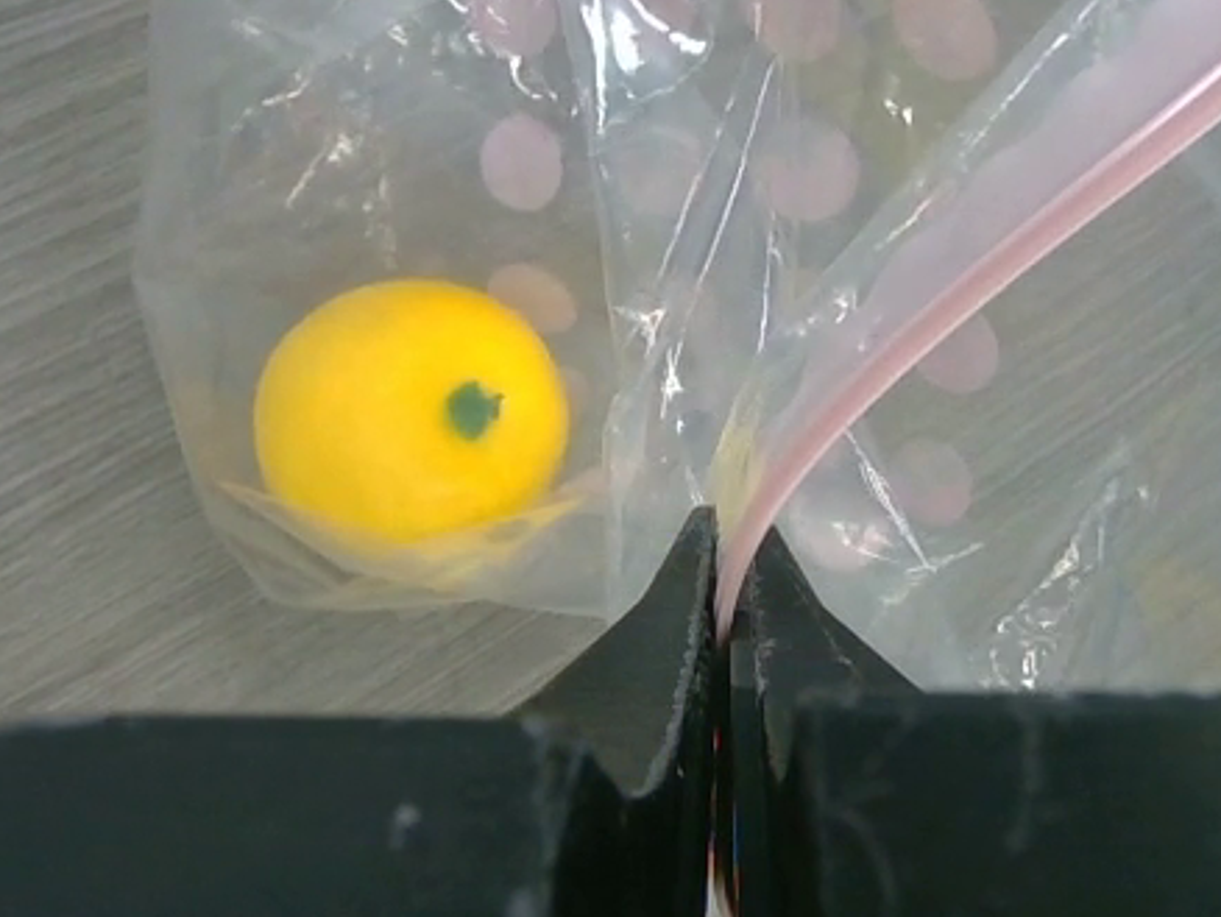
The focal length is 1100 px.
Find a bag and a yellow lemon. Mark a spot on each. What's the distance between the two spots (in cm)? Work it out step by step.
Bag: pixel (1180, 341), depth ≈ 41.8 cm
Yellow lemon: pixel (411, 413), depth ≈ 26.6 cm
Difference across the image ≈ 24.7 cm
Depth difference = 41.8 - 26.6 = 15.2 cm
Straight-line distance = sqrt(difference across the image^2 + depth difference^2) = sqrt(24.7^2 + 15.2^2) = 29.0 cm
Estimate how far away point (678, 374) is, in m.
0.352
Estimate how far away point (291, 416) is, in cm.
26.9
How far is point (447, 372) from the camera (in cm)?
27.1
